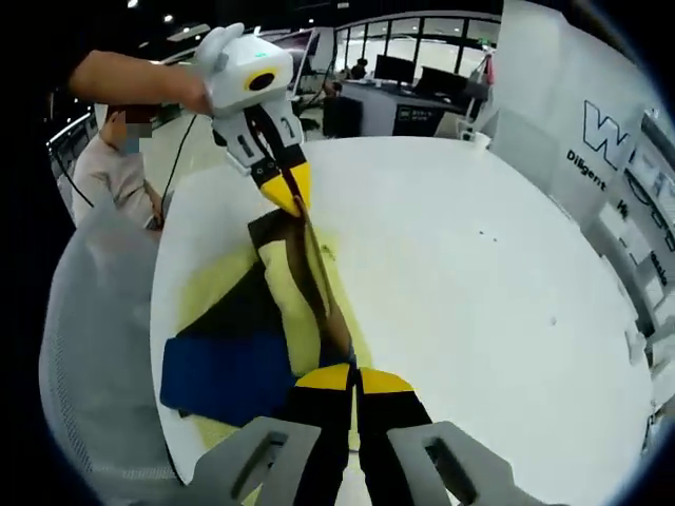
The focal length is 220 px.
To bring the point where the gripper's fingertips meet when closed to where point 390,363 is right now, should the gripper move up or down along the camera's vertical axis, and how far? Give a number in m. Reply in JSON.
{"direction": "down", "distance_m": 0.054}

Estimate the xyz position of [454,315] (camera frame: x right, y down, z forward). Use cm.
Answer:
(13.8, 6.9, 26.8)

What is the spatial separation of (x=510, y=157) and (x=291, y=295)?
1152 millimetres

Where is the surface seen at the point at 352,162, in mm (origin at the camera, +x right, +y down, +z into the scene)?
(6, -244, 503)

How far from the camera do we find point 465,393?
20.3 cm

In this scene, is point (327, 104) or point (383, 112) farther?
point (327, 104)

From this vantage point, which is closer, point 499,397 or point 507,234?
point 499,397

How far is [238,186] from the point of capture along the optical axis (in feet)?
1.372

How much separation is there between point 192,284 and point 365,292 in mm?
247

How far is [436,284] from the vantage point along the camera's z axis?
29.8 centimetres

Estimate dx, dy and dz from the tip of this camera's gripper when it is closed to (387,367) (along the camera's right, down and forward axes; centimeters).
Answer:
(3.0, 5.8, 9.5)

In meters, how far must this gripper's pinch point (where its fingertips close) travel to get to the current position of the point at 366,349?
0.114

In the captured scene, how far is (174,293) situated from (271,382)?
0.651 feet

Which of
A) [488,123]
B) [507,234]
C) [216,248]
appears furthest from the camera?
[488,123]

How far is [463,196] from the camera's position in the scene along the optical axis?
1.513 ft

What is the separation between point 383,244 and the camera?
338 millimetres

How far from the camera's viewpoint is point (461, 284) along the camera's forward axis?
302 millimetres

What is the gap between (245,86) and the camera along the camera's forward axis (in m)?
0.120

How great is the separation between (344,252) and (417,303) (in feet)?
0.406

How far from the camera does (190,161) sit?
216.7 cm

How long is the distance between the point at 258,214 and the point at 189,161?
9.707 ft

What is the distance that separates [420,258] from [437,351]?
143 millimetres

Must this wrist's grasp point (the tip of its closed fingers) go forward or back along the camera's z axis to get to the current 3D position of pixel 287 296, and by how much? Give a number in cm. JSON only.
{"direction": "forward", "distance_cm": 8.1}

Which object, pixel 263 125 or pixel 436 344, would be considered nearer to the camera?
pixel 263 125

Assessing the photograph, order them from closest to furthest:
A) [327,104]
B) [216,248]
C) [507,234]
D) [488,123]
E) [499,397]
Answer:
[499,397] < [216,248] < [507,234] < [488,123] < [327,104]

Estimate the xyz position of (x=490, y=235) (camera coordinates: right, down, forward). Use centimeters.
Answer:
(28.2, -5.6, 38.2)

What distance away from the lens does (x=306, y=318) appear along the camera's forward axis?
0.211 metres
